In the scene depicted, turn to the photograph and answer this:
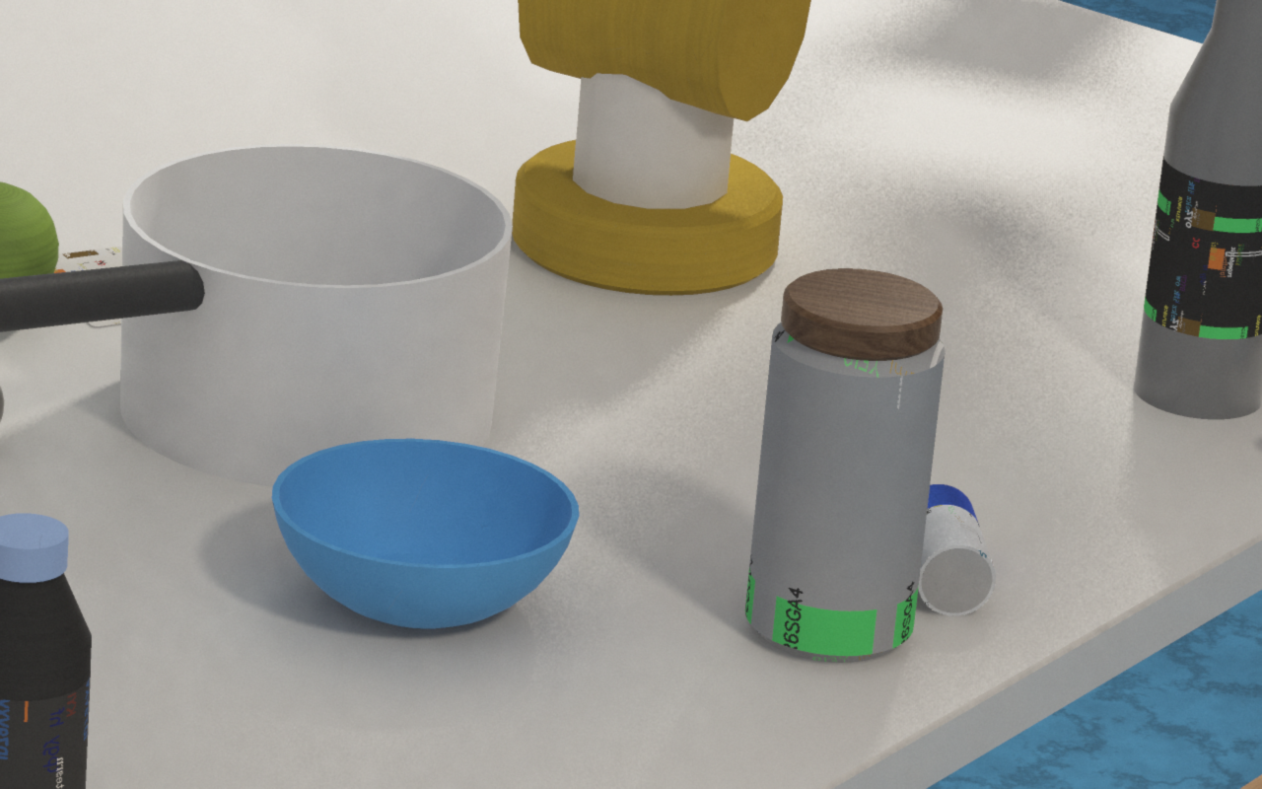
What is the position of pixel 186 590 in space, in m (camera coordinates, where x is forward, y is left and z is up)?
(2.084, 0.182, -0.080)

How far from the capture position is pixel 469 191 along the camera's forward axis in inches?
89.38

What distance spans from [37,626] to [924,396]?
40.8cm

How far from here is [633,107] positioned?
240.8 cm

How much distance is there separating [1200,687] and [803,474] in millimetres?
2157

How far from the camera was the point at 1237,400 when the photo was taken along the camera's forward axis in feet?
7.660

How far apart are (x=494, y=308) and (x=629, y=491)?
99mm

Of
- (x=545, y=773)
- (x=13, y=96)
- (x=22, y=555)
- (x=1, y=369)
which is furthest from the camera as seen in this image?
(x=13, y=96)

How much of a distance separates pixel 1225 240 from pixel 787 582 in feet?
1.145

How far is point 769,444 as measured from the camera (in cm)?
205.0

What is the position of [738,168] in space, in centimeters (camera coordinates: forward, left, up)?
(248.6, -5.3, 11.1)

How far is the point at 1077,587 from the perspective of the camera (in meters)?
2.156

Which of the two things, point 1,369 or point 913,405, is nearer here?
point 913,405

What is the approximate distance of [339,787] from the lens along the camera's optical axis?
193.7 centimetres

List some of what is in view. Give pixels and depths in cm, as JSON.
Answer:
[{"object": "pot", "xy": [292, 345], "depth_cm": 215.5}, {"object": "bowl", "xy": [423, 528], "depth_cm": 212.8}]

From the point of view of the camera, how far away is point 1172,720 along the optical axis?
408.9 cm

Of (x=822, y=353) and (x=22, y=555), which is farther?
(x=822, y=353)

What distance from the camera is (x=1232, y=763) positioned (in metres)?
4.026
